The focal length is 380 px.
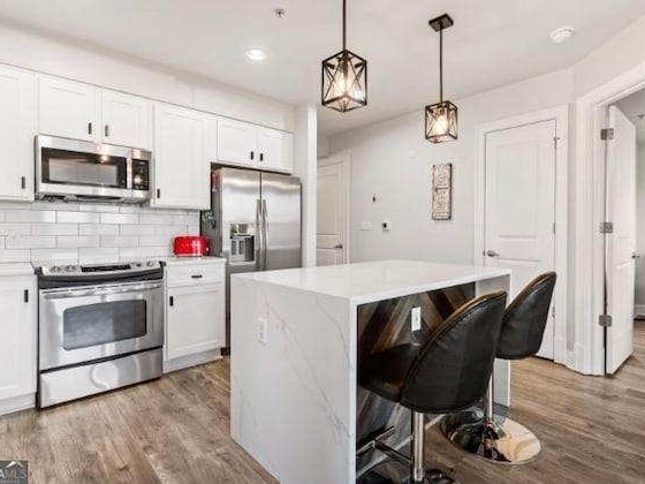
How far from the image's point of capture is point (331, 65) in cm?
191

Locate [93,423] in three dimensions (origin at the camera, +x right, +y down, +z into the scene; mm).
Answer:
(-1373, 1090, 2295)

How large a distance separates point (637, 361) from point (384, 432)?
2.77m

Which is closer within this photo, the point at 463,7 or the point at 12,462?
the point at 12,462

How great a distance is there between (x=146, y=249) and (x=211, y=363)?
1.19 meters

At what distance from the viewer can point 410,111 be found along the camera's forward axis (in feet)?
14.4

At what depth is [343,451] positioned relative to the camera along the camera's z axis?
1407mm

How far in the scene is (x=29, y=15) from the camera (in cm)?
256

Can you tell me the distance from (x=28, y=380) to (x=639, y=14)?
456 centimetres

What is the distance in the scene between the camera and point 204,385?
9.43 feet

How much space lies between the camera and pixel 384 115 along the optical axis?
457cm

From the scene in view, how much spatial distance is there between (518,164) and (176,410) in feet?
11.4

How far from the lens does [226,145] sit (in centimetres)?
371

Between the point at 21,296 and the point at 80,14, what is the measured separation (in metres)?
1.88

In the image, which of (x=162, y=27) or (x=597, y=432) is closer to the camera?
(x=597, y=432)

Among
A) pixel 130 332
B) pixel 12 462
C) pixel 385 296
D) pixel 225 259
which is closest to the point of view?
pixel 385 296

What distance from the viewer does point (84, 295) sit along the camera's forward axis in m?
2.62

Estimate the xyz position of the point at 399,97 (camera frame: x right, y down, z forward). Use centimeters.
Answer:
(80, -151, 396)

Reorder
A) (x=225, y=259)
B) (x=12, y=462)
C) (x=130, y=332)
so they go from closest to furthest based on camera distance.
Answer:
(x=12, y=462) < (x=130, y=332) < (x=225, y=259)

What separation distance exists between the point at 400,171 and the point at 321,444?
142 inches

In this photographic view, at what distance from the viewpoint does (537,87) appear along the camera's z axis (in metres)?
3.40

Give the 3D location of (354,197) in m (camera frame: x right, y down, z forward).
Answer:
(0.43, -0.60, 5.16)
